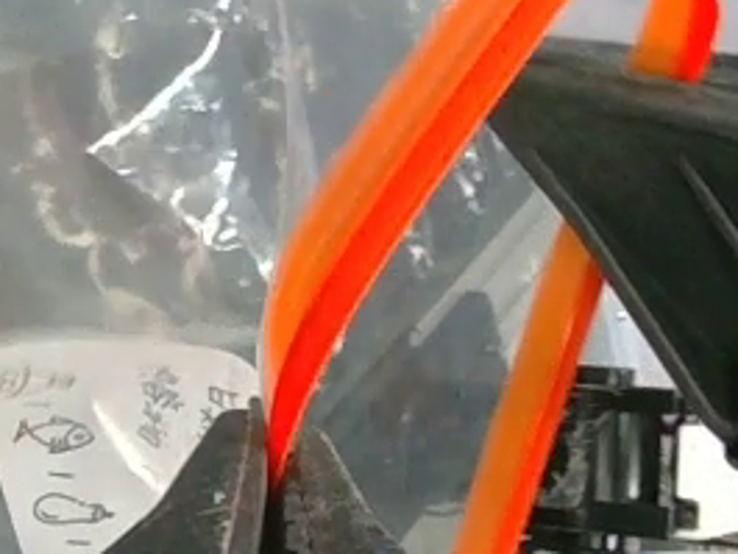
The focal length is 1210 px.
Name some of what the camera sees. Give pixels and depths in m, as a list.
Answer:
- zipper [438, 109]: 0.129 m

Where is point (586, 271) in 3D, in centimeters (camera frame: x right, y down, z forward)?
(4.1, -0.1, 23.7)

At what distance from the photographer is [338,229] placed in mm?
133

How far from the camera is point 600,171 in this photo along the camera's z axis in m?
0.222

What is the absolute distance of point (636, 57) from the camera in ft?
0.712

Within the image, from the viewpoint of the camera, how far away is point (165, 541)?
9.8 centimetres

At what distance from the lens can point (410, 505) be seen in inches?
24.63

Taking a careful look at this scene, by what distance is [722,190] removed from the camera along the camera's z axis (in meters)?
0.216

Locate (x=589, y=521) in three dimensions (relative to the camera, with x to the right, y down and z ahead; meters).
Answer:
(0.095, 0.108, 0.535)

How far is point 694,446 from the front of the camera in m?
0.538

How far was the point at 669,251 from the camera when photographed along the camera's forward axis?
8.87 inches
